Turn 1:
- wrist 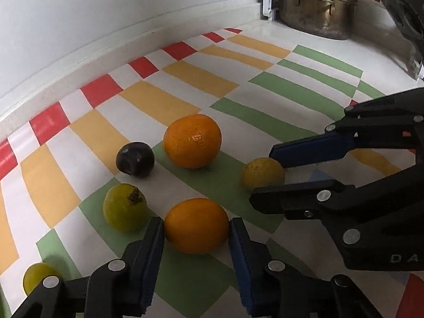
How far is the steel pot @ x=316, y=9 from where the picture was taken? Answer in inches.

12.9 inches

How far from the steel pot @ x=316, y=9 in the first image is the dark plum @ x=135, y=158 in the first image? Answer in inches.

18.2 inches

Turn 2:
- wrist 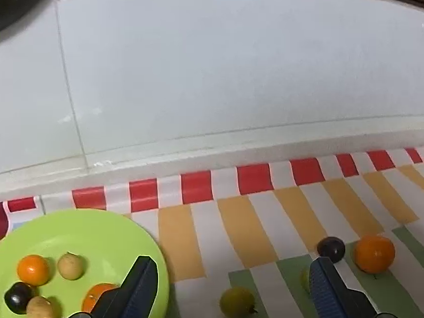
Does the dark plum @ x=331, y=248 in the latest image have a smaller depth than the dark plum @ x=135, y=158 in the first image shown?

No

